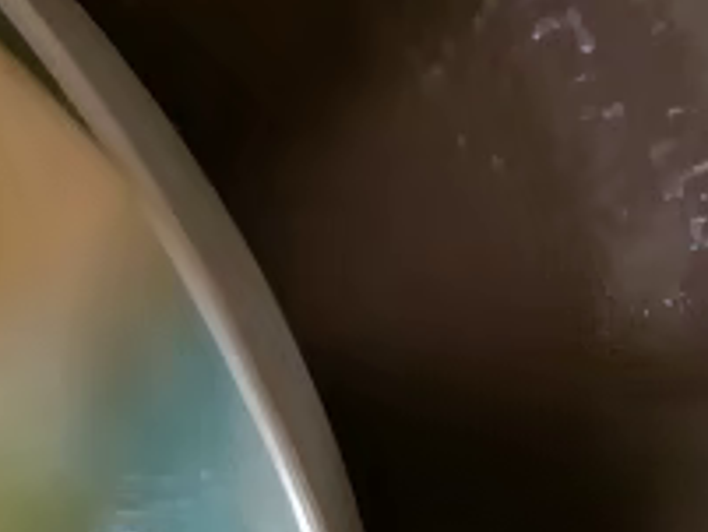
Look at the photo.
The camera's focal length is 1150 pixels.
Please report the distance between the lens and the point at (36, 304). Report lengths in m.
around 0.093 meters
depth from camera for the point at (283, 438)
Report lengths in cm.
around 8.7 centimeters
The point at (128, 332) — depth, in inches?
around 3.6 inches
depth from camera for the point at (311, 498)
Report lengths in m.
around 0.087 meters
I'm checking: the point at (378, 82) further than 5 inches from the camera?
nope
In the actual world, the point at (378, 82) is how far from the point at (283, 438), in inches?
around 1.1 inches
